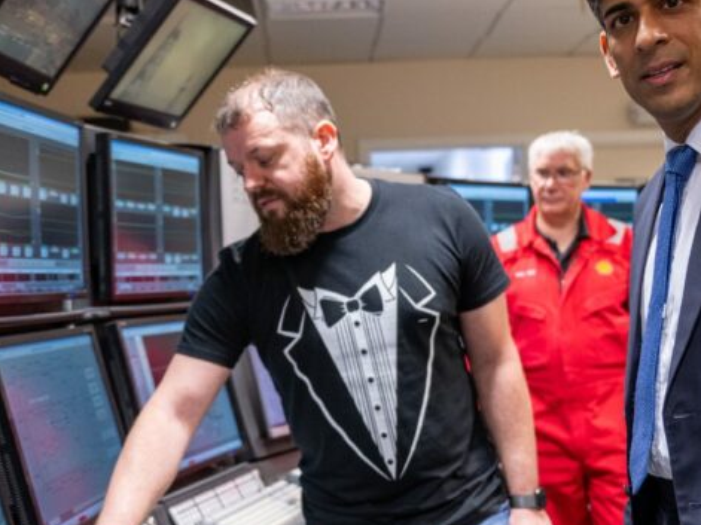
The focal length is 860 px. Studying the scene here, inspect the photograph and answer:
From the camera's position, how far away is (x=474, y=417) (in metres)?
1.49

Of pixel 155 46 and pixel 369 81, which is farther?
pixel 369 81

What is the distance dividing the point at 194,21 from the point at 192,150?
323mm

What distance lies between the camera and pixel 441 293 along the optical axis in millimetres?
1427

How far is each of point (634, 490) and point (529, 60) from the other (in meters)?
6.11

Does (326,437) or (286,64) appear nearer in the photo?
(326,437)

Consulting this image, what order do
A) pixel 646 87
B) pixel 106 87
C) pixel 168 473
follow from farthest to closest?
pixel 106 87, pixel 168 473, pixel 646 87

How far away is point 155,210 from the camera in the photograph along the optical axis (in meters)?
2.01

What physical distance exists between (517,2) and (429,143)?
5.09 ft

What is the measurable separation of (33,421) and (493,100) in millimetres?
5901

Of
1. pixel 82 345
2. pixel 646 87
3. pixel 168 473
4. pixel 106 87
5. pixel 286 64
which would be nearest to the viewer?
pixel 646 87

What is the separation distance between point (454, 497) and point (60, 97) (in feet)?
19.4

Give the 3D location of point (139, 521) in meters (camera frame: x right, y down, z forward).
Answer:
(-0.31, 0.38, 1.24)

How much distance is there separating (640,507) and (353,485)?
0.45 metres

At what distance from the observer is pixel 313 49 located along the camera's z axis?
637 centimetres

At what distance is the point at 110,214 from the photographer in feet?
6.05

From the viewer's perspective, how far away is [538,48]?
658 centimetres

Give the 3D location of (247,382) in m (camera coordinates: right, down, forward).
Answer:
(-0.28, 0.33, 2.31)

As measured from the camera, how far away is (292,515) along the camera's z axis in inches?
74.7

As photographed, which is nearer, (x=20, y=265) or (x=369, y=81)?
(x=20, y=265)

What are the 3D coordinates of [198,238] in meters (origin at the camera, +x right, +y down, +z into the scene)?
(-0.40, -0.06, 2.21)

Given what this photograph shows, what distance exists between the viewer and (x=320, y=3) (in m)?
5.28

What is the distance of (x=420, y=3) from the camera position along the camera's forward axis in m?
5.38
